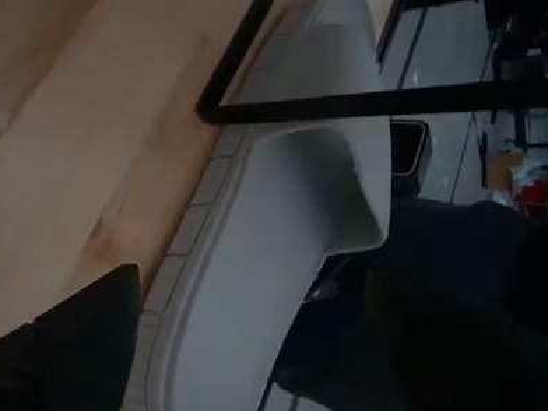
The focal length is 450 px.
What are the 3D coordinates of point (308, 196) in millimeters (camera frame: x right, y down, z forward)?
(17, -5, 241)

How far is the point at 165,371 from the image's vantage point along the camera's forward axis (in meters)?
0.16

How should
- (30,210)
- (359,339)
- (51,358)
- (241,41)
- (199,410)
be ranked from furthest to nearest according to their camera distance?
(359,339) > (241,41) > (199,410) > (30,210) > (51,358)

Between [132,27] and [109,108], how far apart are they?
0.04 m

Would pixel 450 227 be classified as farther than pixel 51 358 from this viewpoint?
Yes

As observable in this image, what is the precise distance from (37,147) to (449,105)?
0.448 feet

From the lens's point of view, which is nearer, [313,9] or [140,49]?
[140,49]

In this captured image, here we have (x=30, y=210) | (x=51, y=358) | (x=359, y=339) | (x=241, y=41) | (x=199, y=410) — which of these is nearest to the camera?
(x=51, y=358)

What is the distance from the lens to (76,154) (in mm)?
156

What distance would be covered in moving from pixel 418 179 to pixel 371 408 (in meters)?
0.51

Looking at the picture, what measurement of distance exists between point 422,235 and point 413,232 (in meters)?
0.02

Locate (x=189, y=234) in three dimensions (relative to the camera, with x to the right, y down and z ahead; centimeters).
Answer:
(-3.7, 1.2, 19.4)

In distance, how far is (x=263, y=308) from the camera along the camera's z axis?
8.75 inches

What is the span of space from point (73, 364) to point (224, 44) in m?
0.19

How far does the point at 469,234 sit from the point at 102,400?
71.1cm

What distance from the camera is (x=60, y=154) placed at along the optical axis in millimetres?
151

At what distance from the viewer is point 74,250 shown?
0.521ft

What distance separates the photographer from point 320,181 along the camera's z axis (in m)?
0.23

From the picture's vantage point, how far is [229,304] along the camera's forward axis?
0.648 ft

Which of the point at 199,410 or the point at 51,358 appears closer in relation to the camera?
the point at 51,358

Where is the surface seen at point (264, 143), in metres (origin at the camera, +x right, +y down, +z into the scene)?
(-0.005, -0.028, 0.209)

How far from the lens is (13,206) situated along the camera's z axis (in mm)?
138

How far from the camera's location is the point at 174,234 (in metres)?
0.20
